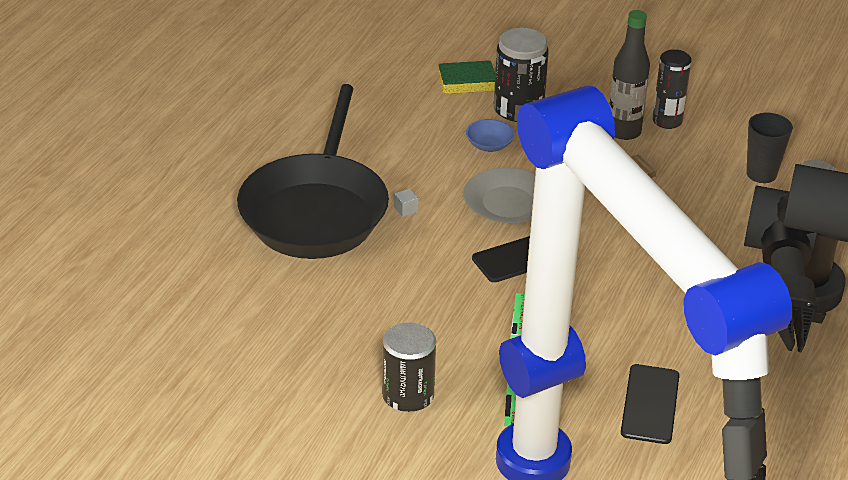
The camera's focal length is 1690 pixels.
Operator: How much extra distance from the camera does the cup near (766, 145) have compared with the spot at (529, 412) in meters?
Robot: ~0.54 m
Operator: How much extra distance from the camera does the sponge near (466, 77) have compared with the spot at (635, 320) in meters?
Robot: ~0.45 m
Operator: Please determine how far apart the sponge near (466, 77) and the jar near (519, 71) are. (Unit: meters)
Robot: ~0.16 m
